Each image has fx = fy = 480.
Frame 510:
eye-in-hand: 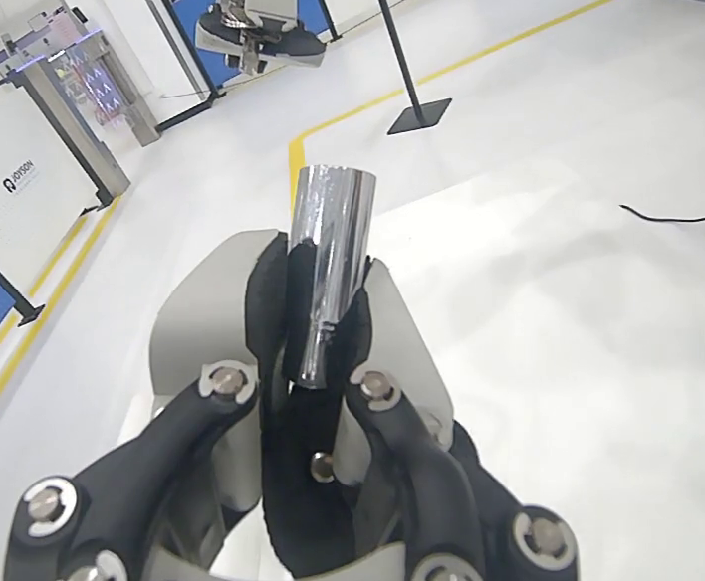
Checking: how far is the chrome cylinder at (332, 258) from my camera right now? Depth: 0.10 metres.
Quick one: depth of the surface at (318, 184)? It's about 0.11 metres away.
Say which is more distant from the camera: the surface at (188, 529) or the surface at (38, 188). Probably the surface at (38, 188).
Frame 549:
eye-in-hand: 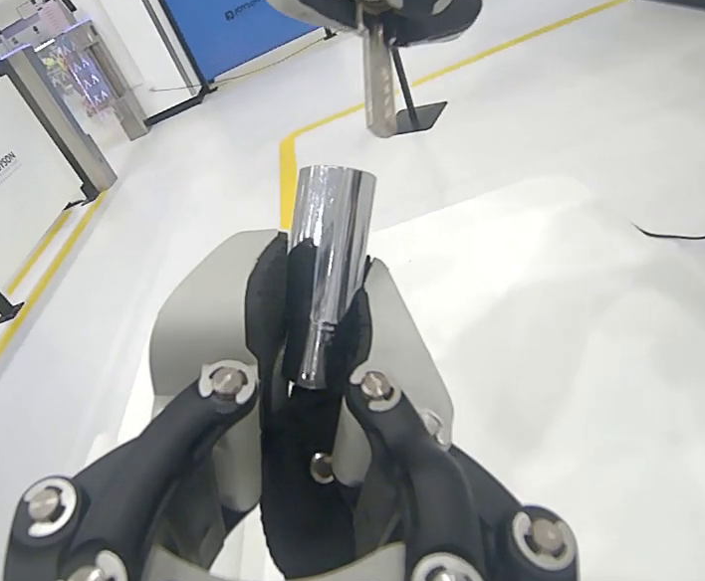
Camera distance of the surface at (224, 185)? Roughly 2.75 metres from the viewpoint.
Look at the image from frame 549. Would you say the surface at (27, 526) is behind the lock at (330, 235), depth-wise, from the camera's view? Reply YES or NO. NO
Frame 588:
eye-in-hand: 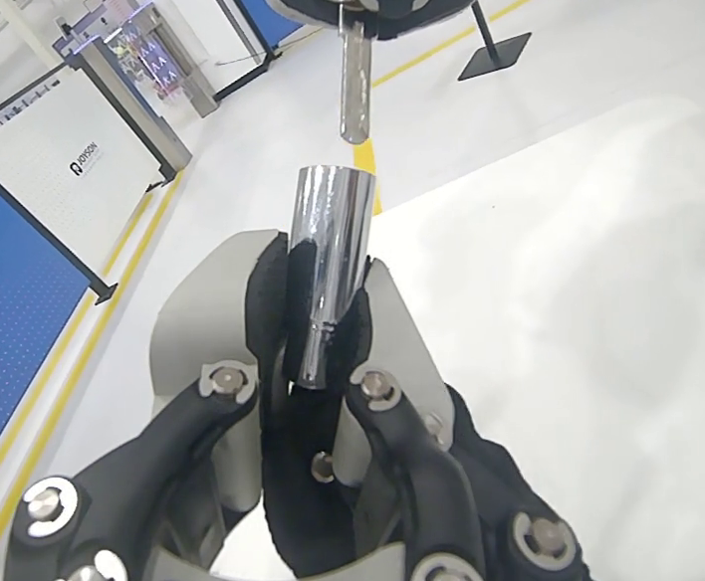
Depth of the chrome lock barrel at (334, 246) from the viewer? Maybe 0.10 metres.
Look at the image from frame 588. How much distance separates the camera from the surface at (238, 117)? That's 4.13 metres.
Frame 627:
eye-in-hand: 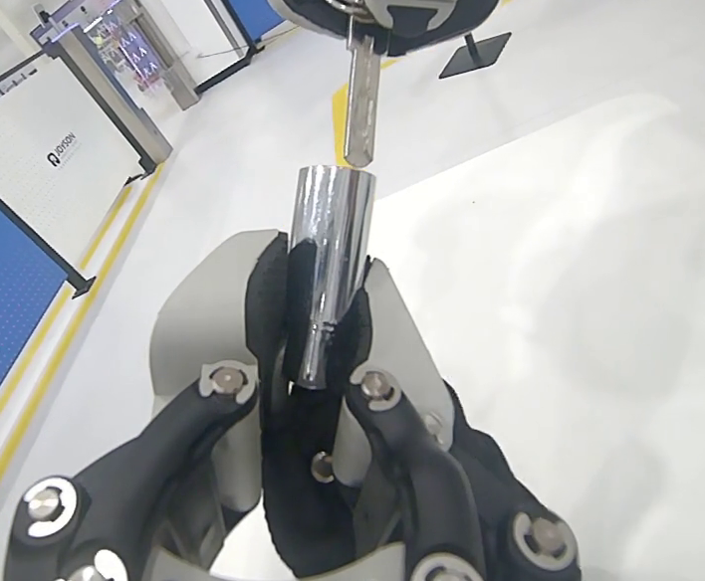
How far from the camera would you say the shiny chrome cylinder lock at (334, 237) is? Estimated at 0.10 metres.
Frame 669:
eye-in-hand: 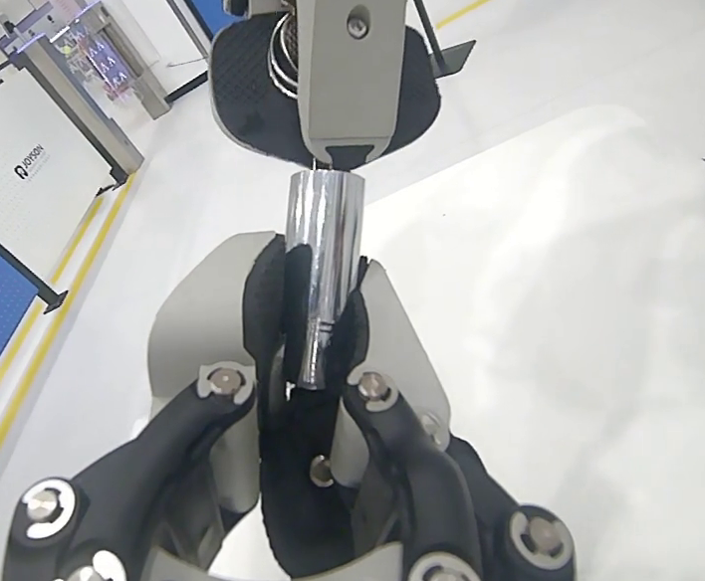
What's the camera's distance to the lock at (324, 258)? 0.11 metres from the camera.
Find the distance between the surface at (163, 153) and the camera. Around 3.64 metres.
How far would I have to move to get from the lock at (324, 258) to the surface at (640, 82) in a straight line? Estimated: 1.92 metres.
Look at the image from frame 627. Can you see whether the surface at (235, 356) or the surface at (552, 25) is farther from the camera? That would be the surface at (552, 25).
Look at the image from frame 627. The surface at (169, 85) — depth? Close to 4.57 metres.
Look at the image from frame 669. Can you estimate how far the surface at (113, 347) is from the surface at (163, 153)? My estimate is 2.25 metres.
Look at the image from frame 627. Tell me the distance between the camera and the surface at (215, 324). Roughly 0.09 metres from the viewpoint.
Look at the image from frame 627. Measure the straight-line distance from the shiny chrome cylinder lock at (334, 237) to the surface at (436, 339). Straight line: 0.36 metres.
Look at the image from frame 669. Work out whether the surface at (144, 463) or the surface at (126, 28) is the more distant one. It would be the surface at (126, 28).
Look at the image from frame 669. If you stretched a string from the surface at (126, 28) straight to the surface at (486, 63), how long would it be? Around 3.84 metres.
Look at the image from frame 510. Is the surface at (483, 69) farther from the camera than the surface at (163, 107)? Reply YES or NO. NO
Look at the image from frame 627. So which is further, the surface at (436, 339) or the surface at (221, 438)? The more distant is the surface at (436, 339).
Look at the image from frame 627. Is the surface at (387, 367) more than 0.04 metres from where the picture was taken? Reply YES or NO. YES
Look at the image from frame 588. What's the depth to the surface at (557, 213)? 0.51 metres, roughly.
